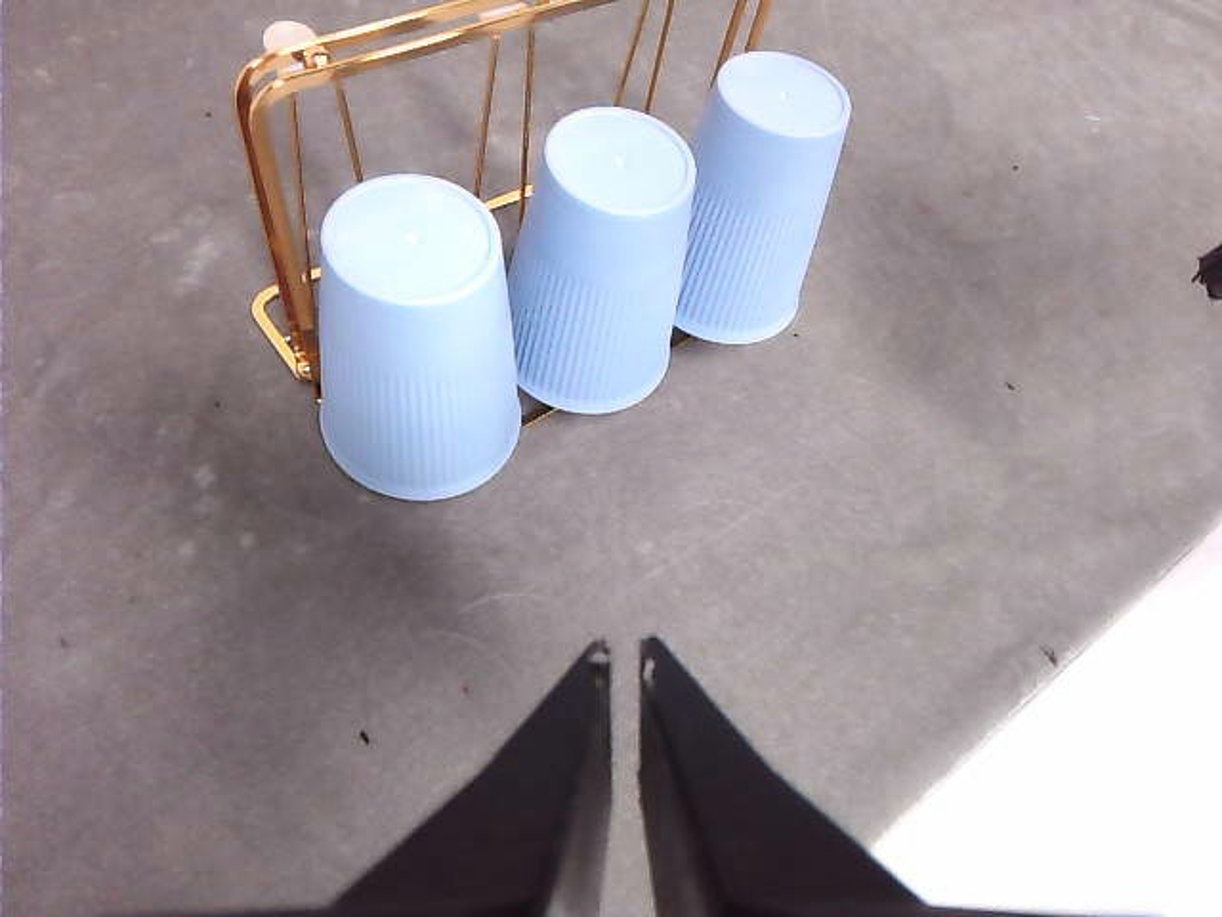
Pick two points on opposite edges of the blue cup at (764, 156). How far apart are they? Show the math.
Real size ≈ 12.3 cm
Edges: (717, 340), (791, 55)
Size in the image = √((791 - 717)² + (340 - 55)²) = 294 px
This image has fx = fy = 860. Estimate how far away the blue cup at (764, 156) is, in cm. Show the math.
Depth = focal length × real size / size in the image = 860 × 12.3 / 294 = 36.0 cm
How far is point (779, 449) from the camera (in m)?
0.450
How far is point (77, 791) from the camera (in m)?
0.320
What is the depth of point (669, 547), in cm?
41.2
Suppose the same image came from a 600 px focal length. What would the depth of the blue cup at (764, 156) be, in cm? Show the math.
Depth = focal length × real size / size in the image = 600 × 12.3 / 294 = 25.1 cm
